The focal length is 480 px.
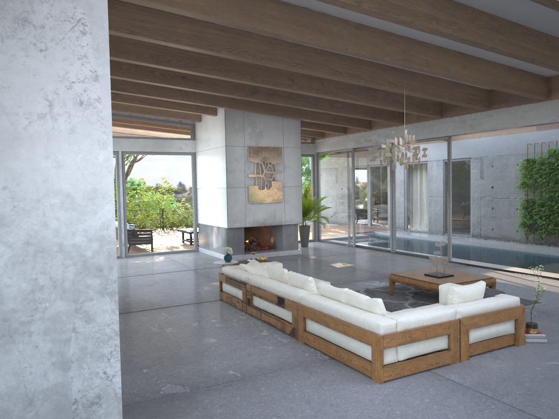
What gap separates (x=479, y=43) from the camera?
5.81 m

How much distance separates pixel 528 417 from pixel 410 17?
4.00 meters

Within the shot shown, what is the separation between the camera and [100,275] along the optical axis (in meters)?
2.20

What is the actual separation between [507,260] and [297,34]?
308 inches

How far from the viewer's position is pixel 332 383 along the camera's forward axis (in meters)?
4.21

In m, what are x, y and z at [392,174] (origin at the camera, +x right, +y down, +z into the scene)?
(2.82, -0.87, 12.11)

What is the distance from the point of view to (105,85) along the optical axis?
7.15 ft

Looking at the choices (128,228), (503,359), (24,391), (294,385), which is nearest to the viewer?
(24,391)

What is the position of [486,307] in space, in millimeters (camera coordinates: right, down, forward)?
(2065, 980, 4839)

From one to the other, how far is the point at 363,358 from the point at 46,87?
11.5 ft

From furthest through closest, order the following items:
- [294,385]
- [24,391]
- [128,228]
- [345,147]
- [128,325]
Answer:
[345,147] > [128,228] > [128,325] > [294,385] > [24,391]

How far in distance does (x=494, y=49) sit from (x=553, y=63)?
112cm

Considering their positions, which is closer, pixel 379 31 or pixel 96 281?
pixel 96 281

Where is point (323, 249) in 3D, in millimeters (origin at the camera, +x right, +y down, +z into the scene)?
(1192, 1074, 13136)

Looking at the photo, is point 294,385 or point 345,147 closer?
point 294,385

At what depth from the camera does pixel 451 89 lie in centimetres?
886

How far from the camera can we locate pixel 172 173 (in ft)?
42.0

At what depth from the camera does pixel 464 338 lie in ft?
15.3

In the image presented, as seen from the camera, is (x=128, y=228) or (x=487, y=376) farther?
(x=128, y=228)

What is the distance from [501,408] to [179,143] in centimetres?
1062

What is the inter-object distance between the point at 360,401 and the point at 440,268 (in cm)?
442

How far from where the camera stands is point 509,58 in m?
7.47

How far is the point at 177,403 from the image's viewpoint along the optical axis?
12.7ft
